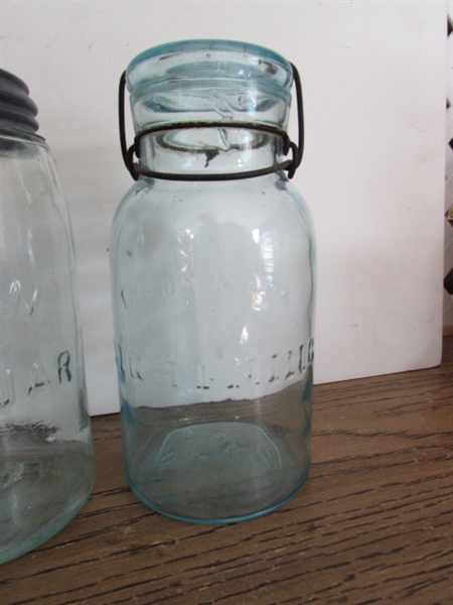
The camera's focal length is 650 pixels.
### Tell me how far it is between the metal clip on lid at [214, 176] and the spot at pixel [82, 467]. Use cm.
About 14.7 centimetres.

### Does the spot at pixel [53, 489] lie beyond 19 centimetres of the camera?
yes

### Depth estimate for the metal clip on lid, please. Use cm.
It's 28.4 centimetres away.

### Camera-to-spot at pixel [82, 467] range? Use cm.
It's roughly 30.4 centimetres from the lens.

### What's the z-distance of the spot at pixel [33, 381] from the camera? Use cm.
Close to 33.3 centimetres.

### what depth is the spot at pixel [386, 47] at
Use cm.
It's 40.4 centimetres away.

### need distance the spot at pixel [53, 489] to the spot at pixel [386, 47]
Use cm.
Around 32.0 centimetres.

